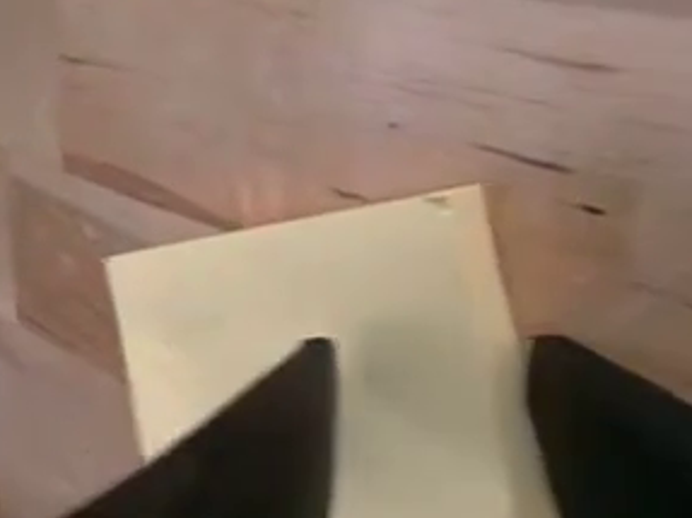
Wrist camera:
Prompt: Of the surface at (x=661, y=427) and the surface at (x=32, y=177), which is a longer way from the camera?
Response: the surface at (x=32, y=177)

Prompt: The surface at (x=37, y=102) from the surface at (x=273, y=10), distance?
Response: 2.0 inches

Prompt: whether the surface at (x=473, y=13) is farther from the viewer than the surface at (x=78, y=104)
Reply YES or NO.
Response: NO

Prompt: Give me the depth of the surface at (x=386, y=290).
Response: 3.9 inches

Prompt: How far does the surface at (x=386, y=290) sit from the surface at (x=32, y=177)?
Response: 2.7 inches

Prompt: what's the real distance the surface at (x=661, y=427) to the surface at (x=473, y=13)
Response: 1.8 inches

